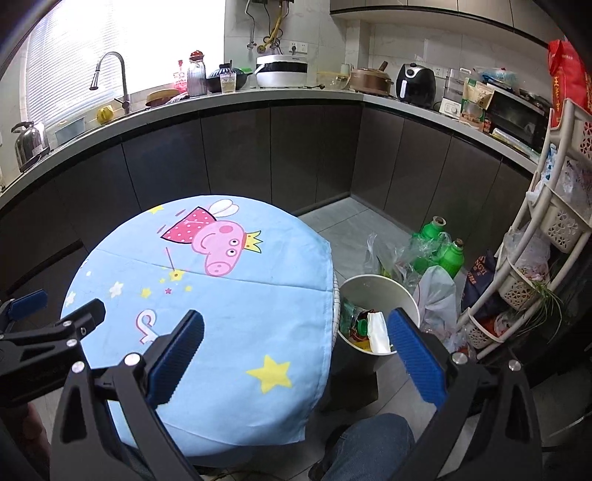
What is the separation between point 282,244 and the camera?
42.2cm

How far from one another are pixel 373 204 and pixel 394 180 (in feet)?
0.902

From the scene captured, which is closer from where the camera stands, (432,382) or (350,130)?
(432,382)

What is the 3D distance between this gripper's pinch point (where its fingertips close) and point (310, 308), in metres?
0.199

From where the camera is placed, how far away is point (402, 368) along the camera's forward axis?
759 mm

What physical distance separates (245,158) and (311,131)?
41.0 cm

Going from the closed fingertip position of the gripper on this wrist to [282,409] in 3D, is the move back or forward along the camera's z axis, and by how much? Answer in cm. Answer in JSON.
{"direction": "forward", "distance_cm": 8.4}

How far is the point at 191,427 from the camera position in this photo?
0.180 metres

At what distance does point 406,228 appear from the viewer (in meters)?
1.389

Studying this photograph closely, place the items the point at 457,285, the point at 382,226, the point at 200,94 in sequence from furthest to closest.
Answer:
the point at 382,226 > the point at 457,285 > the point at 200,94

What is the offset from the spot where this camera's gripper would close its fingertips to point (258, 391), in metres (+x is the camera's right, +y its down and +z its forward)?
(-0.047, 0.135, 0.098)

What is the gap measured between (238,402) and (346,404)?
1.482 ft

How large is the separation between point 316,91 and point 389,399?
1450 millimetres

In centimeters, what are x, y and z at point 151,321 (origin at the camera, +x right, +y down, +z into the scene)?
(-22.3, 11.6, 28.5)

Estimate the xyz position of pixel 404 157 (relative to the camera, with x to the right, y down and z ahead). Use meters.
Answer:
(0.644, -0.530, 1.183)

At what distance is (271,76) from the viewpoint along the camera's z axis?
992 mm

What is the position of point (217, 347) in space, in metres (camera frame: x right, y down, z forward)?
(-0.106, 0.136, 0.268)

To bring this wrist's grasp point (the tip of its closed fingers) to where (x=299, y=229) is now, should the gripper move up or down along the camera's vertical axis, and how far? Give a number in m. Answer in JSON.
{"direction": "up", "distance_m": 0.070}

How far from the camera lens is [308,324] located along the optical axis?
0.300 meters

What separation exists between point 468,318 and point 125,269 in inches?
43.43

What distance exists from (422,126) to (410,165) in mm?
256

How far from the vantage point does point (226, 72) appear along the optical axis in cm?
87.4

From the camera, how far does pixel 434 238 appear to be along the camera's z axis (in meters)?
0.896

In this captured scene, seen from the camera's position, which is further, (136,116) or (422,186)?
(422,186)

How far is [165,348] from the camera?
72 mm

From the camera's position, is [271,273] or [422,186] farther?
[422,186]

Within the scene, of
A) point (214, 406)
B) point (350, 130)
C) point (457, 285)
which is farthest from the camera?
point (350, 130)
